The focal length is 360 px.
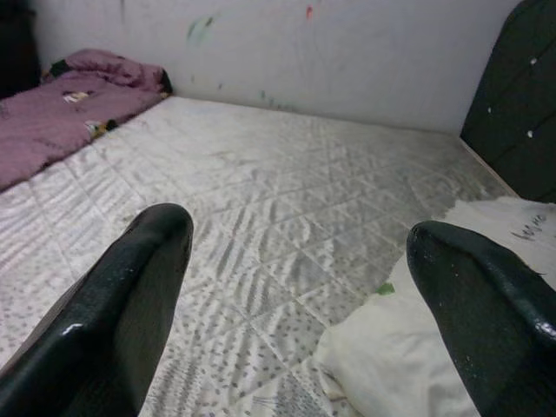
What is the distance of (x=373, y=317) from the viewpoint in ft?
1.44

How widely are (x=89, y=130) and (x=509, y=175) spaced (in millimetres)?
1249

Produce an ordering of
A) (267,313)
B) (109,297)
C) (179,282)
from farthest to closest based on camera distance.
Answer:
(267,313), (179,282), (109,297)

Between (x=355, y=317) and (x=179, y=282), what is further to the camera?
(x=355, y=317)

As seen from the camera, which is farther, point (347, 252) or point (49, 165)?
point (49, 165)

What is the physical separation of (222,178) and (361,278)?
0.45 meters

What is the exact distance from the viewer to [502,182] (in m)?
1.08

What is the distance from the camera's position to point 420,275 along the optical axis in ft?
0.32

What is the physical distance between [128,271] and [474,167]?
1.30m

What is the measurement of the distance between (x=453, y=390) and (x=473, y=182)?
2.855 ft

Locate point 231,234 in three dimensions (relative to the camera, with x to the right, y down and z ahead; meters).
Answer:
(-0.097, 0.053, 0.717)

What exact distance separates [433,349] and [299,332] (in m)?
0.20

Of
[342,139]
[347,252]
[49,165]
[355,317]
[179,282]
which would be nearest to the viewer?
[179,282]

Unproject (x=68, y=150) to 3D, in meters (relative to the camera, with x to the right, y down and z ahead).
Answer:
(-0.561, -0.151, 0.941)

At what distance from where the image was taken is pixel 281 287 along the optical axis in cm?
60.4

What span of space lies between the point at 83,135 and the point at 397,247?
0.89m

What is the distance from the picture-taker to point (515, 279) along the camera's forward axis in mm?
66

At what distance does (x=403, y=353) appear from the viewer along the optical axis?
39.0 centimetres

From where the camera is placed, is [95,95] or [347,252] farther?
[95,95]

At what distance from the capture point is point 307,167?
3.377 feet

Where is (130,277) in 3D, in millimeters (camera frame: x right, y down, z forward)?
(-27, 13, 65)

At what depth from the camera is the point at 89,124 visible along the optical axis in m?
1.05

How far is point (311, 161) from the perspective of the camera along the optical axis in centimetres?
106.9
